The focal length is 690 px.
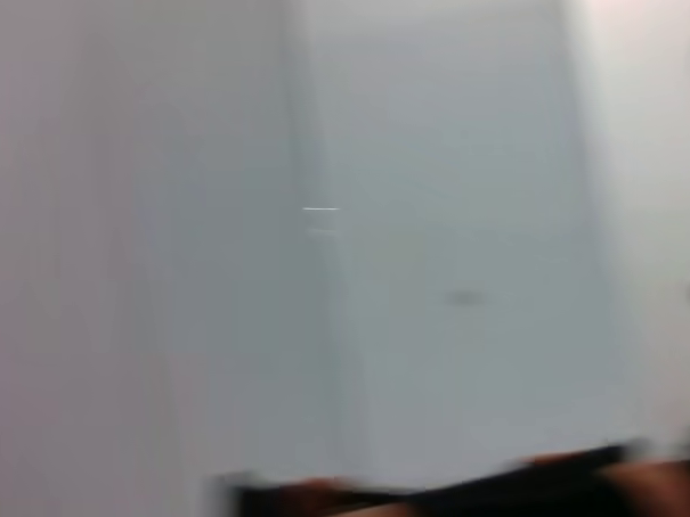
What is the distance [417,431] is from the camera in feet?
3.20

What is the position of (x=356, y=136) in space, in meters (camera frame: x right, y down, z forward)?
(0.017, -0.178, 1.009)

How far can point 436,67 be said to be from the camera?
3.187 ft

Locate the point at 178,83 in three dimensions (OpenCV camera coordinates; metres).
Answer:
(-0.190, -0.200, 0.799)

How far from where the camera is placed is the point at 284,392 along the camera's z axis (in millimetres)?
904

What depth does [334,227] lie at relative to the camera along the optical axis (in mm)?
1018

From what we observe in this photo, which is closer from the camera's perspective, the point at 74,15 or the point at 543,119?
the point at 74,15

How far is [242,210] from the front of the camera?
0.87m

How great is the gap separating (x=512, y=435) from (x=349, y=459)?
0.785ft

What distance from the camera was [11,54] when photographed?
59.3 cm

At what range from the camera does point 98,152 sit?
0.67 metres

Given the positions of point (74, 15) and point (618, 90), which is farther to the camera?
point (618, 90)

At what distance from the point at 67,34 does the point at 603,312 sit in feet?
2.29

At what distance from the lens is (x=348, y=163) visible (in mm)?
1013

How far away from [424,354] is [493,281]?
140 mm

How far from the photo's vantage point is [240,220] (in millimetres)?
865

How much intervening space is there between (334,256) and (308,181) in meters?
0.12

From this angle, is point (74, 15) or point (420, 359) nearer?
point (74, 15)

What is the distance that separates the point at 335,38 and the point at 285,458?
0.60 meters

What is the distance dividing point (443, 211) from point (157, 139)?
1.330 feet

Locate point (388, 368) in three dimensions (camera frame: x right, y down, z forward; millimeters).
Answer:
(62, 158, 990)
